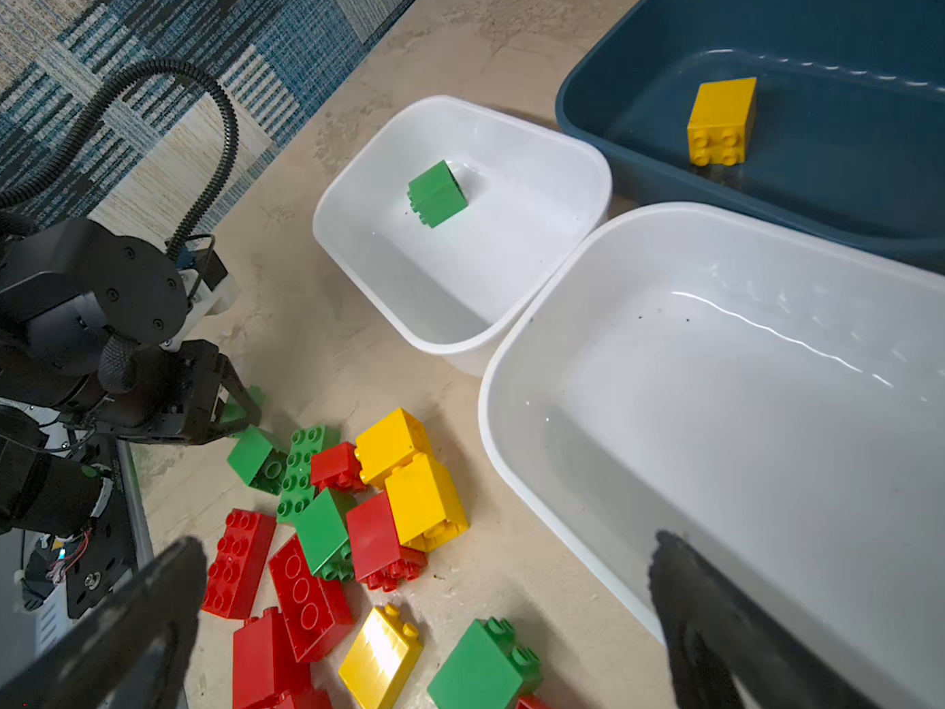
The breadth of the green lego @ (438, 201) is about 4.4 cm.
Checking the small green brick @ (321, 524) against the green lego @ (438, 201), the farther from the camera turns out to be the green lego.
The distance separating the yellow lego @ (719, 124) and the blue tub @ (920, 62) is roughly 10.3 cm.
